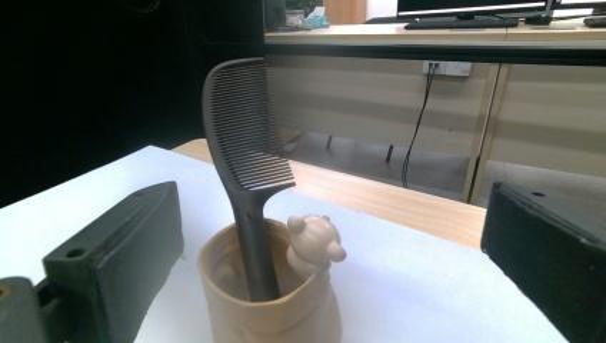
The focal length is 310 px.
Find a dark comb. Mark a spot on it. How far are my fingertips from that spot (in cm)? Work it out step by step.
Where the fingertips would meet: pixel (326, 194), depth ≈ 11.2 cm
Dark comb: pixel (246, 135), depth ≈ 21.8 cm
Forward = object depth − fingertip depth = 21.8 − 11.2 = 10.6 cm
Right of the fingertips ≈ -4.8 cm
Down from the fingertips ≈ -3.4 cm
Distance = √(forward² + right² + down²) = √(10.6² + (-4.8)² + (-3.4)²) = 12.1 cm
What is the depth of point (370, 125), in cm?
151.1
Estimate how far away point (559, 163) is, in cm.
115.1
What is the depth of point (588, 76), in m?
0.998
